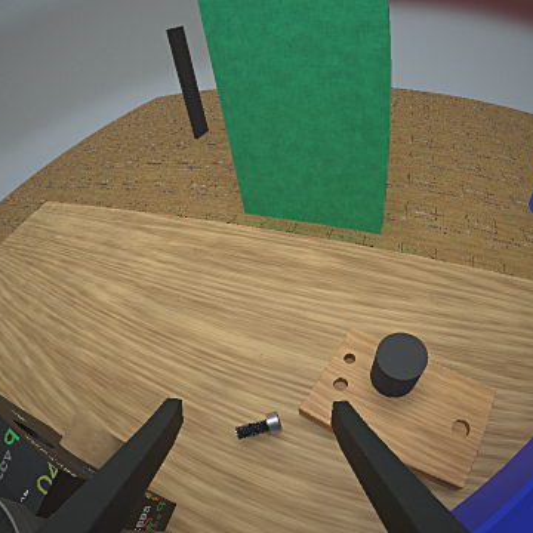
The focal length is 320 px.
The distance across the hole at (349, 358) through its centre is 0.9 centimetres.
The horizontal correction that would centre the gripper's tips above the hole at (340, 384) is 6.4 centimetres.
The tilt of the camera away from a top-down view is 46°.
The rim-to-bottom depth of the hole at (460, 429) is 0.6 centimetres.
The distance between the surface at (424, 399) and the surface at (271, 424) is 10.3 centimetres.
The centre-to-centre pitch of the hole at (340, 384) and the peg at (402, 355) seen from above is 3.8 centimetres.
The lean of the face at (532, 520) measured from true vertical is 90°.
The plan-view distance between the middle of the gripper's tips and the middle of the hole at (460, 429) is 11.9 centimetres.
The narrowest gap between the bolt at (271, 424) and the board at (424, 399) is 1.4 centimetres.
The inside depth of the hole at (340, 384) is 0.7 centimetres.
